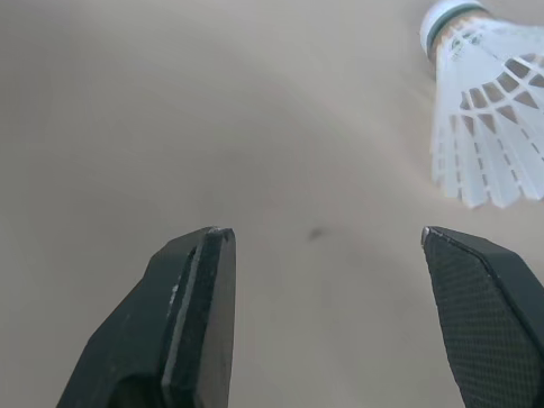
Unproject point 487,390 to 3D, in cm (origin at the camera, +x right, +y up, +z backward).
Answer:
(3.5, -3.0, -7.0)

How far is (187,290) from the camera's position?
6.8cm

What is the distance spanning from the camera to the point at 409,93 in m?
0.172

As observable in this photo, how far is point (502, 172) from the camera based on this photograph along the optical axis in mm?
152

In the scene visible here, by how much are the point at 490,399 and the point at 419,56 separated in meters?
0.149

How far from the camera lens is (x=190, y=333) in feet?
0.204

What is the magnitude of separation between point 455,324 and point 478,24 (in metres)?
0.137

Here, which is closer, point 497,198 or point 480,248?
point 480,248

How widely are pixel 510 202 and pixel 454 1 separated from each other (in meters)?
0.090

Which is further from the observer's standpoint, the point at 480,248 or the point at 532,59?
the point at 532,59

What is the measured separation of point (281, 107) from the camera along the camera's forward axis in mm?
169

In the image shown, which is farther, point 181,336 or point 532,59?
point 532,59

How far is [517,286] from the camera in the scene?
68 millimetres

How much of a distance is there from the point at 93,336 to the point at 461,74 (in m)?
0.161

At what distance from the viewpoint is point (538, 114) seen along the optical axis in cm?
15.9

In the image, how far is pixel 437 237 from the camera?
0.093 meters

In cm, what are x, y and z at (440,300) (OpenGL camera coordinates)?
(3.4, -2.0, -8.9)

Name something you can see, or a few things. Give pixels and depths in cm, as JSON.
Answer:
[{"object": "shuttlecock", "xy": [516, 108], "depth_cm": 16.1}]
